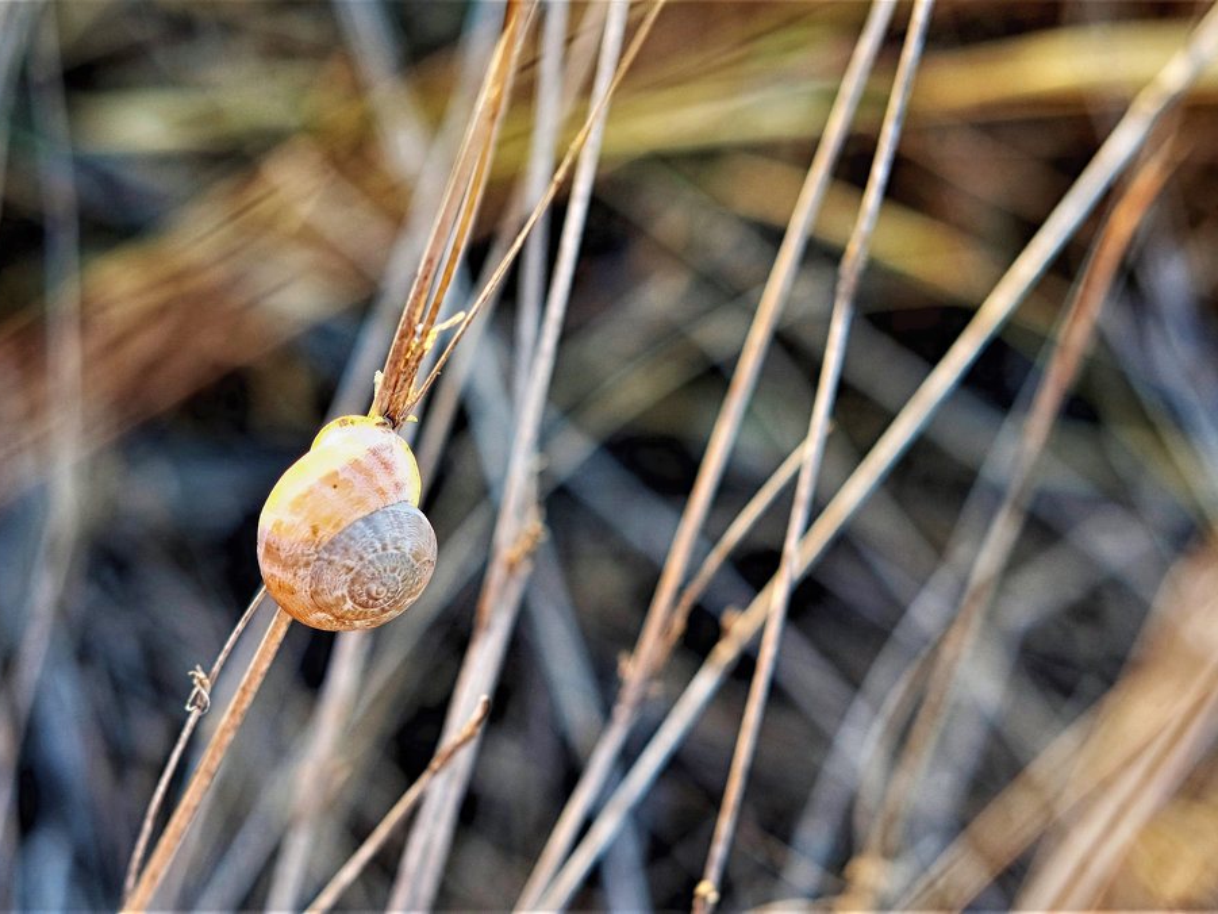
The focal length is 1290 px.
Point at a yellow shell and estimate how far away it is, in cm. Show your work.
Location: (348, 530)
Edges: (330, 629), (367, 418)
Apparent span = √((367 − 330)² + (629 − 418)²) = 214 px
True span ≈ 1.5 cm
Distance = focal length × true span ÷ apparent span = 1290 × 1.5 ÷ 214 = 9.0 cm
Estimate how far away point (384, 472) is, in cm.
9.2
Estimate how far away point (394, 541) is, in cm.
9.1
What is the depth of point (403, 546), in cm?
9.1
